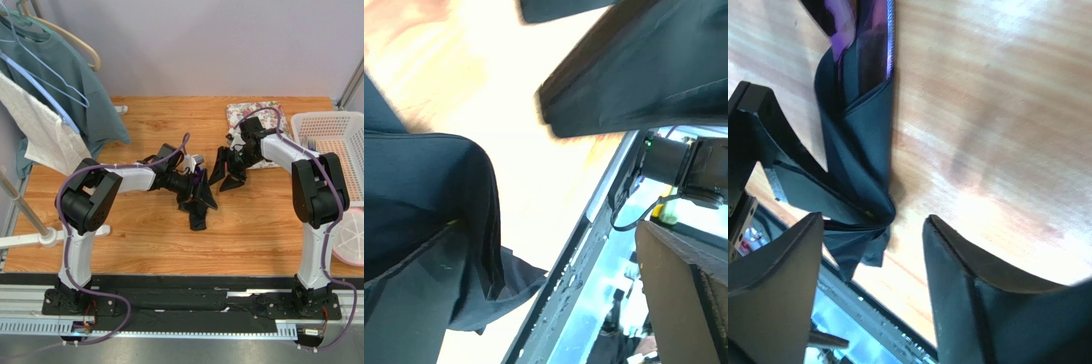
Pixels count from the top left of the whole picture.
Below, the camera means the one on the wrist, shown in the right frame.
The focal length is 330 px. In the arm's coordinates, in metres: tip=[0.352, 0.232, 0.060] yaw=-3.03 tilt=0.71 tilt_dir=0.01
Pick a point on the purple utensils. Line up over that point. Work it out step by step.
Purple utensils: at (885, 30)
Spot straight below the gripper: (928, 164)
Offset right in the image: about -0.027 m
Offset up in the image: about 0.064 m
Image right, in the arm's axes = (cos(yaw), sin(yaw)) = (cos(-3.03), sin(-3.03)) = (-0.994, -0.111)
Image up, in the arm's axes = (-sin(yaw), cos(yaw)) = (0.111, -0.994)
Move = offset right * image right + offset up * image up = -0.027 * (-0.994, -0.111) + 0.064 * (0.111, -0.994) = (0.034, -0.061) m
Goal = tip + move = (0.352, 0.232) + (0.034, -0.061) = (0.386, 0.171) m
Length of the move = sqrt(0.034^2 + (-0.061)^2) = 0.070 m
Lined up already (within 0.02 m)? 0.070 >= 0.02, so no
